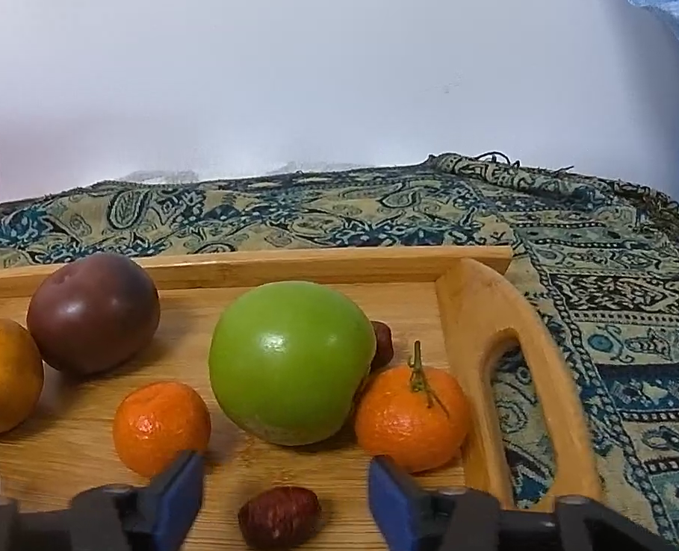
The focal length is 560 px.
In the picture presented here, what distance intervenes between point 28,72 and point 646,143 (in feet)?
2.448

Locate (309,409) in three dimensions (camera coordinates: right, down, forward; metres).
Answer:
(-0.009, 0.043, 0.178)

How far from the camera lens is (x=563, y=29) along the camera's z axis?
1.756 ft

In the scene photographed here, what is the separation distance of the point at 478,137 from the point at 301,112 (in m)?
0.197

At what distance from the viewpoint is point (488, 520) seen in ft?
0.274

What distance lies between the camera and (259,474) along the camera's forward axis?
188 millimetres

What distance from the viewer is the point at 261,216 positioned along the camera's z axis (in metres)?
0.421

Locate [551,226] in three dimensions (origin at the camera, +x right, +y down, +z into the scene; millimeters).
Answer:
(157, -38, 392)

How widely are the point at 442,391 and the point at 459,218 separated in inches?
9.49

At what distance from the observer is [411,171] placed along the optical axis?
1.741ft

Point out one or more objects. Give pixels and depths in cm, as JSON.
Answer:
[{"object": "green apple", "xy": [289, 364], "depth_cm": 17.6}, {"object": "patterned cloth", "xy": [667, 375], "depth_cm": 23.4}]

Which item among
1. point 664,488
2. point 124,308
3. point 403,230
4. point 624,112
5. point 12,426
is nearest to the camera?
point 664,488

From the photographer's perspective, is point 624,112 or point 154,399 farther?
point 624,112

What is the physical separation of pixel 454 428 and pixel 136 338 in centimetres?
14.7

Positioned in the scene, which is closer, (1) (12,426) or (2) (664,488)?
(2) (664,488)

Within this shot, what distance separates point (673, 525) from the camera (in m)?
0.162

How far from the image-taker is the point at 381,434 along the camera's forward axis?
0.582 feet

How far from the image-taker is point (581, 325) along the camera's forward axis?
0.270 m
